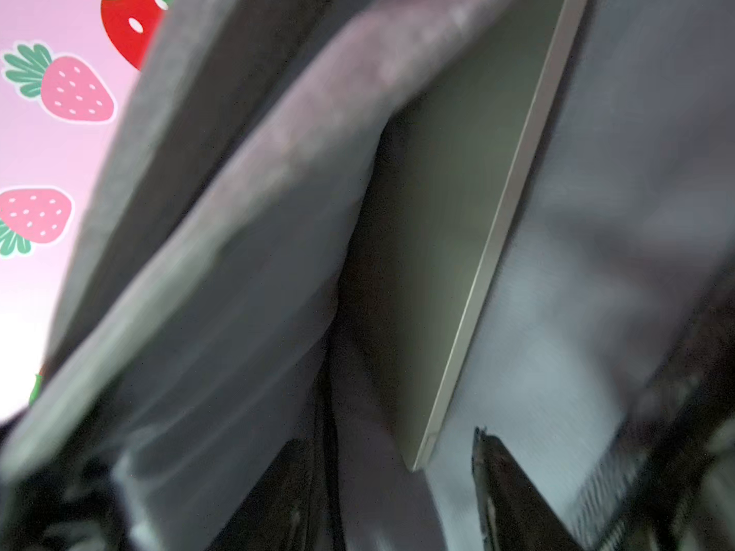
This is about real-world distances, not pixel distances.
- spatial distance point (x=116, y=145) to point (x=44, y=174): 516 mm
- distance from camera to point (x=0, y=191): 419 mm
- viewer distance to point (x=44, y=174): 427 mm
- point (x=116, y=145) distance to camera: 51 mm
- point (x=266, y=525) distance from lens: 70 mm
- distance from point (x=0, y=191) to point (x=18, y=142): 56 mm
